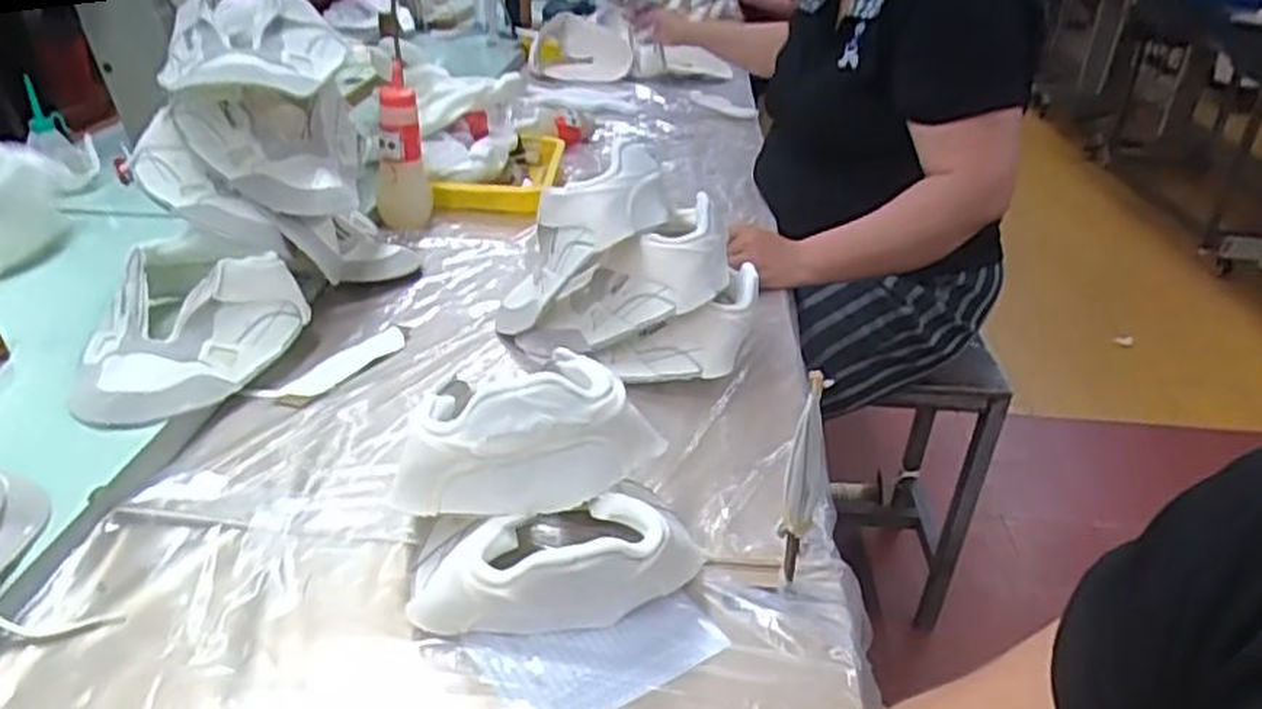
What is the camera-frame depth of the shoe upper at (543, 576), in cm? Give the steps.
Edges: (405, 604), (702, 554)
Real size across the view ≈ 19.6 cm
Size in the image = √((702 - 405)² + (604 - 554)²) = 301 px
Focal length ≈ 860 px
Depth = focal length × real size / size in the image = 860 × 19.6 / 301 = 56.0 cm
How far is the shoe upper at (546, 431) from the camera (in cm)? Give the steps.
Edges: (391, 499), (652, 426)
Real size across the view ≈ 18.4 cm
Size in the image = √((652 - 391)² + (499 - 426)²) = 271 px
Depth = focal length × real size / size in the image = 860 × 18.4 / 271 = 58.4 cm
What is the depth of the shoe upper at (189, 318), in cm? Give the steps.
Edges: (95, 330), (302, 328)
Real size across the view ≈ 18.5 cm
Size in the image = √((302 - 95)² + (330 - 328)²) = 207 px
Depth = focal length × real size / size in the image = 860 × 18.5 / 207 = 76.9 cm
